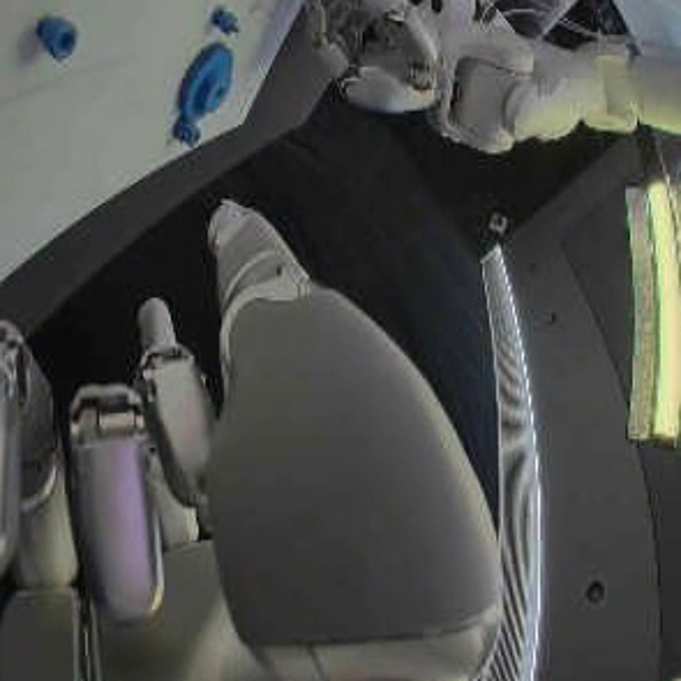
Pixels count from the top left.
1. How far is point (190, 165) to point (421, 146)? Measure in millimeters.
2453 mm
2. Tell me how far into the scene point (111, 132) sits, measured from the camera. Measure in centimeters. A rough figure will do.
15 cm
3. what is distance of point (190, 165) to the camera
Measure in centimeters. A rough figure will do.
32 cm
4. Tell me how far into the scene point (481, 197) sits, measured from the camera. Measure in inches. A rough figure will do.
97 in
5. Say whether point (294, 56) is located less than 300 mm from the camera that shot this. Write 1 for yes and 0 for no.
0
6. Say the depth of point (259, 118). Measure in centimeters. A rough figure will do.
44 cm
